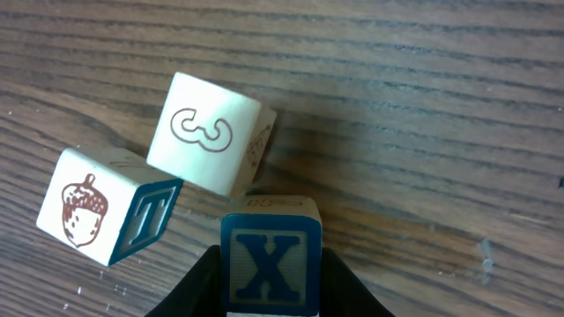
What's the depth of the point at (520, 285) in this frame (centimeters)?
About 10.3cm from the camera.
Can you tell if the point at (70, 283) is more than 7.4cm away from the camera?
yes
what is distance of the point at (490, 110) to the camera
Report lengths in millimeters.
About 101mm from the camera.
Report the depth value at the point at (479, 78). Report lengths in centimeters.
Roughly 10.2cm from the viewpoint.
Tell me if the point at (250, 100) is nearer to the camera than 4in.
yes
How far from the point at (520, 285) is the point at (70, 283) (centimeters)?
About 18.5cm, straight-line.
